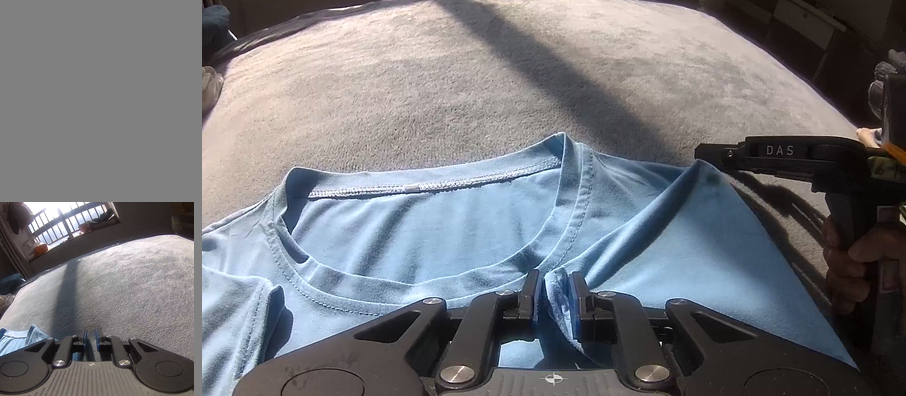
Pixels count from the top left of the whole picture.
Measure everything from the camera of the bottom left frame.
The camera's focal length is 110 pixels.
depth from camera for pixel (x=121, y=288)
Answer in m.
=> Roughly 0.221 metres from the viewpoint.
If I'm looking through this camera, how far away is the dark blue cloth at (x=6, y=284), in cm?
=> About 69.0 centimetres.
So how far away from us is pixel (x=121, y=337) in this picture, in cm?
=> The depth is 13.5 centimetres.
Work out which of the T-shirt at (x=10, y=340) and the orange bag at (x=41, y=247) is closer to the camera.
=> I'd say the T-shirt.
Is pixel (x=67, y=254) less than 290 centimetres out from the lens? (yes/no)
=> Yes.
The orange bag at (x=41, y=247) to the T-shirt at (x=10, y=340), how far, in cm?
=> The distance is about 159.4 centimetres.
